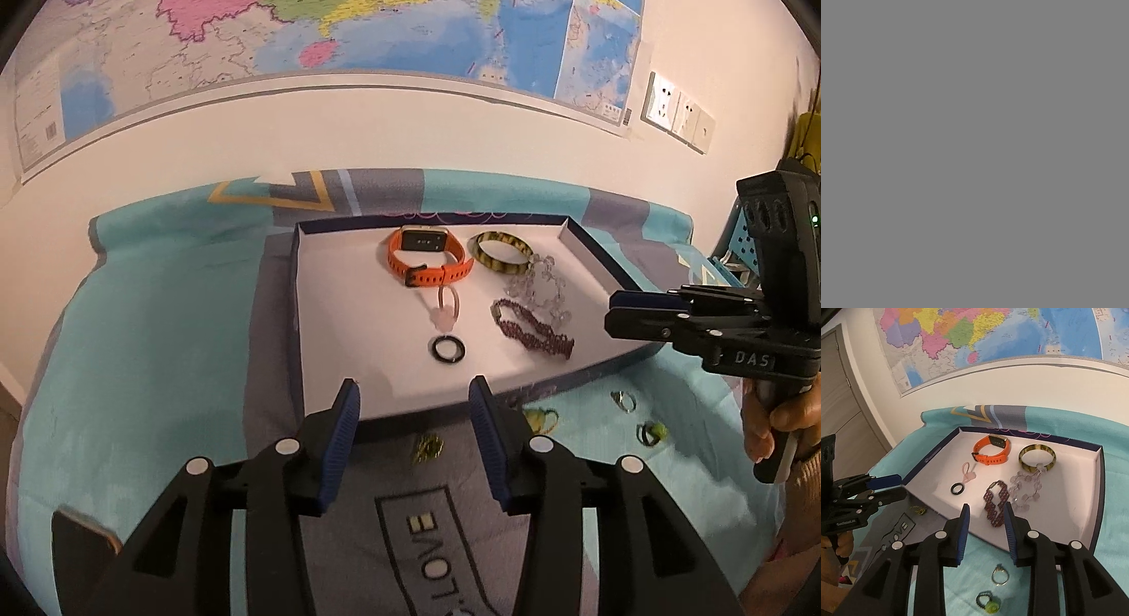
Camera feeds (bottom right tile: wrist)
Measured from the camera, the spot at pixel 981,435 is 304 millimeters away.
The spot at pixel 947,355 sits 315 millimeters from the camera.
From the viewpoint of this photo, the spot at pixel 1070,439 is 190 millimeters away.
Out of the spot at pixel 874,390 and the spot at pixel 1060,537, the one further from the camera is the spot at pixel 874,390.
